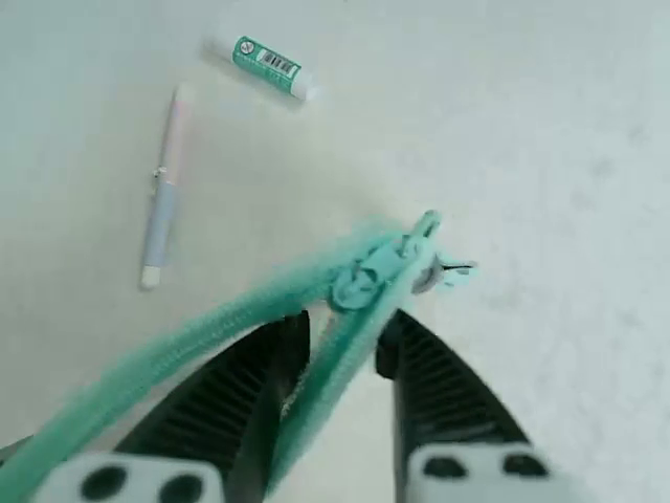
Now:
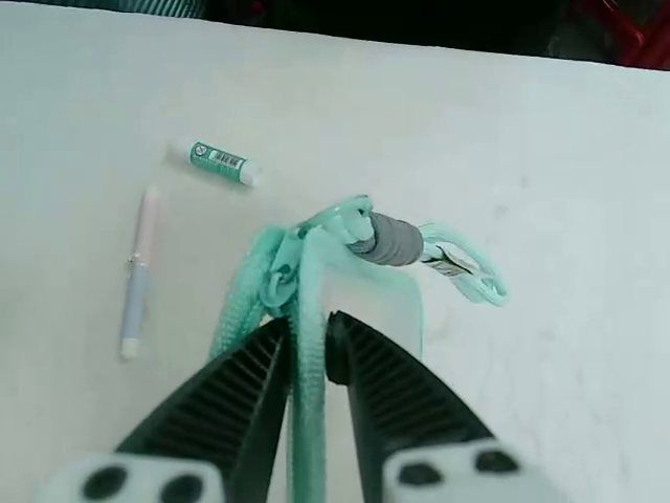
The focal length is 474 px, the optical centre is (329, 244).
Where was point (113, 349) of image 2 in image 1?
[135, 273]
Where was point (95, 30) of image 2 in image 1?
out of view
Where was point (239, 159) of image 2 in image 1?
[293, 65]
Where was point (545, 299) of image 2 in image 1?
[633, 278]
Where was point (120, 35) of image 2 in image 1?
out of view
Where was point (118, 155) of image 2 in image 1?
[143, 40]
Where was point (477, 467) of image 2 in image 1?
on the gripper
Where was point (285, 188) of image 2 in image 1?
[343, 107]
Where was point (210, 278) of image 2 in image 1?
[248, 206]
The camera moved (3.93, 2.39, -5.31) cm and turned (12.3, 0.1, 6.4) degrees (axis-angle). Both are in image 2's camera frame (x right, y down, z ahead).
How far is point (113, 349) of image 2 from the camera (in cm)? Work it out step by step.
Match in image 1: (135, 273)
Lens distortion: small
Without the rotation = (135, 273) rotated by (-12.3, -0.1, -6.4) degrees = (136, 401)
Disparity in y = 401 - 349 = 52 px
Pixels from centre = 401 - 244 = 157 px
Depth = (focal length * move down - pixels from centre * move ahead) / disparity = (474 * 2.39 - 157 * (-5.31)) / 52 = (1132.86 - (-833.67)) / 52 = 1966.53 / 52 = 37.8 cm
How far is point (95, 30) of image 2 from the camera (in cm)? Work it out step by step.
Match in image 1: out of view, so can't triangulate
Depth by eye ≈ 47.5 cm
